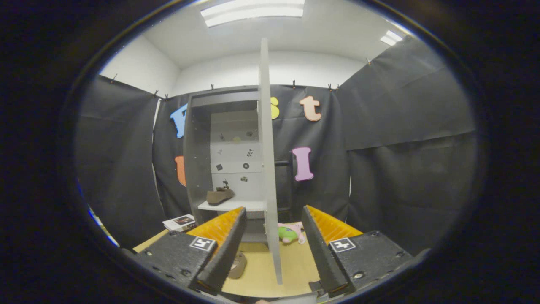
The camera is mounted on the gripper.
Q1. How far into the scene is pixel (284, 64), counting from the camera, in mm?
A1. 1200mm

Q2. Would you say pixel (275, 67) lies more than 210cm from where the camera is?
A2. no

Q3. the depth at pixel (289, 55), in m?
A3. 1.204m

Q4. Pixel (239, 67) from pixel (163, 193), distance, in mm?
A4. 1643mm

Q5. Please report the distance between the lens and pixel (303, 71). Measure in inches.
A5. 46.9in

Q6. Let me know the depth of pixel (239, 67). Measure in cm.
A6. 123.7cm

